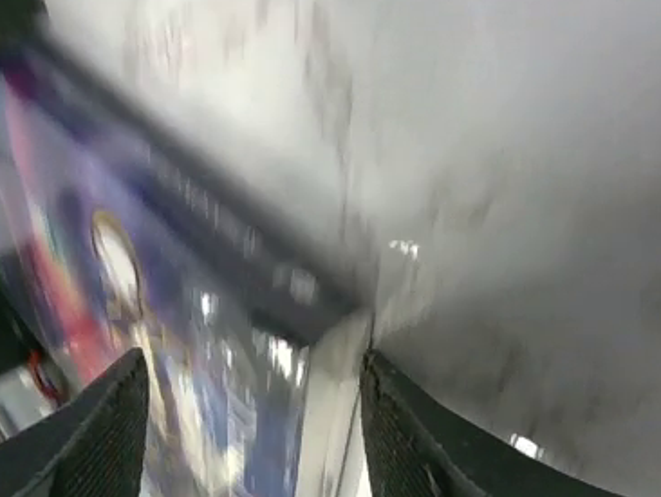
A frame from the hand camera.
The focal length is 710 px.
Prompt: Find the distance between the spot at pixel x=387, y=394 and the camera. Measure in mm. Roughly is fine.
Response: 117 mm

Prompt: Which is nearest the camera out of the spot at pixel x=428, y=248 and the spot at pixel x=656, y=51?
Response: the spot at pixel x=656, y=51

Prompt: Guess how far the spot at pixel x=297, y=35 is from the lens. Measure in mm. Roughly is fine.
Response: 125 mm

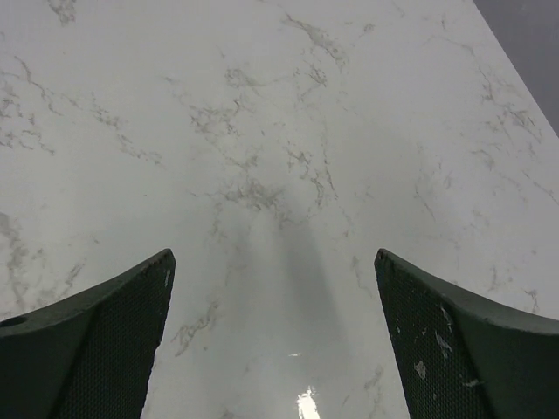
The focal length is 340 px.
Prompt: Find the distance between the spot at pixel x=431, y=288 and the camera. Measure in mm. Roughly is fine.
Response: 98 mm

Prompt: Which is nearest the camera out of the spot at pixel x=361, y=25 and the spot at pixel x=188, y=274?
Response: the spot at pixel x=188, y=274

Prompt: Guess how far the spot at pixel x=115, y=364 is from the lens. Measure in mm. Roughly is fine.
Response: 96 mm

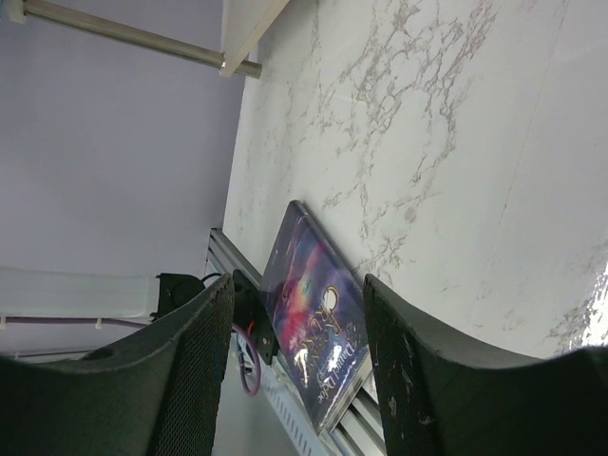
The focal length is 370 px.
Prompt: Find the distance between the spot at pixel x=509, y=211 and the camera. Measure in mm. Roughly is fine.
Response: 232 mm

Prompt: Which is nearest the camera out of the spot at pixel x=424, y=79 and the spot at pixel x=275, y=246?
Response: the spot at pixel x=424, y=79

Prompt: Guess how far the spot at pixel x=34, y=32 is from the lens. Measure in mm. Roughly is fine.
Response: 609 mm

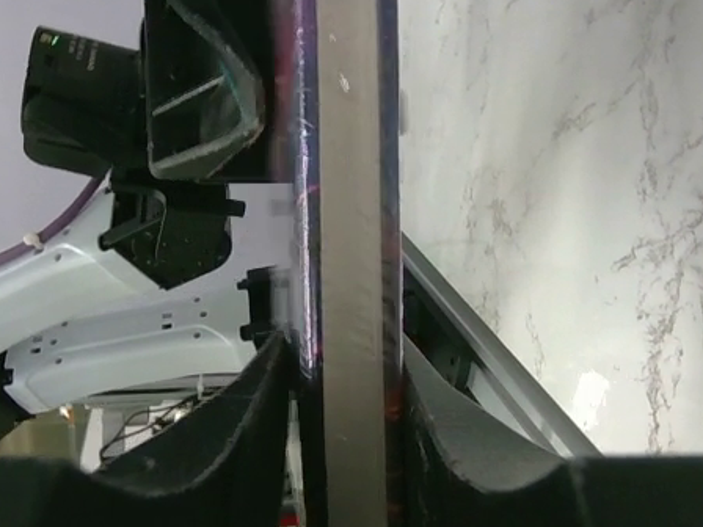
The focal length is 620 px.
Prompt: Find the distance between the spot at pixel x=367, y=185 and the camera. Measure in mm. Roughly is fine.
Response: 111 mm

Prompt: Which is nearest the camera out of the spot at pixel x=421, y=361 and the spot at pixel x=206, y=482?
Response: the spot at pixel x=206, y=482

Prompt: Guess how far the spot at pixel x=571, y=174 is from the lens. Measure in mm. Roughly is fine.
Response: 341 mm

